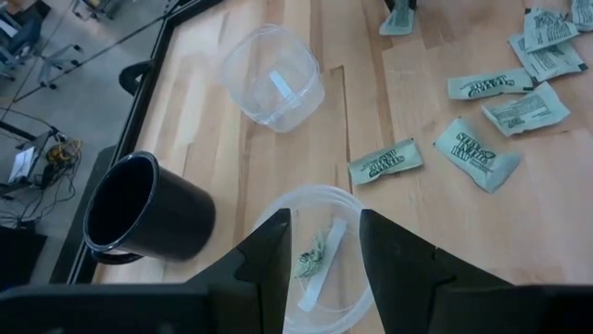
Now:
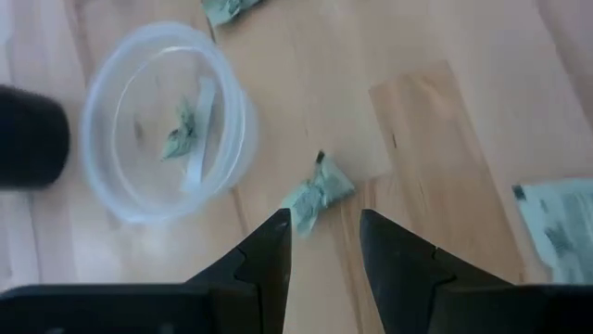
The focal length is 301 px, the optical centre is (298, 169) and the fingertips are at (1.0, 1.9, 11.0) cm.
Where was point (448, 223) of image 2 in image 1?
out of view
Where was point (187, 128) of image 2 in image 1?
[318, 256]
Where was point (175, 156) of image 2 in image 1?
[302, 276]
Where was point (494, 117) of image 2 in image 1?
out of view
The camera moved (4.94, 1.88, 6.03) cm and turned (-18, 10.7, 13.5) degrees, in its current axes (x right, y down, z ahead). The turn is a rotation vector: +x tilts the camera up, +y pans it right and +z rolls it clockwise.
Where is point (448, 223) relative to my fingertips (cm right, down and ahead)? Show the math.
Match in image 1: out of view, so can't triangulate
Depth by eye ≈ 15.1 cm
Right of the camera = (x - centre x) · depth / focal length = (448 - 298) · 15.1 / 301 = 7.5 cm
Down from the camera = (y - centre y) · depth / focal length = (223 - 169) · 15.1 / 301 = 2.7 cm
From the fingertips = (right, down, depth) - fingertips = (7.5, 2.7, 15.1) - (1.0, 1.9, 11.0) = (6.5, 0.8, 4.1) cm
Between the fingers? no
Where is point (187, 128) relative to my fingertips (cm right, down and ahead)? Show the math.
Match in image 1: (318, 256)
Lens distortion: small
Corrected for the turn = (318, 256) rotated by (18, -10.7, -13.5) degrees = (270, 160)
Parallax in x = 270 - 187 = 83 px
Pixels from centre = 270 - 298 = -28 px
Depth = (focal length · move right - pixels from centre · move ahead) / parallax = (301 · 4.94 - (-28) · 6.03) / 83 = (1486.94 - (-168.84)) / 83 = 1655.78 / 83 = 19.9 cm
Right of the camera = (x - centre x) · depth / focal length = (187 - 298) · 19.9 / 301 = -7.3 cm
Down from the camera = (y - centre y) · depth / focal length = (128 - 169) · 19.9 / 301 = -2.7 cm
From the fingertips = (right, down, depth) - fingertips = (-7.3, -2.7, 19.9) - (1.0, 1.9, 11.0) = (-8.3, -4.6, 8.9) cm
Between the fingers? no
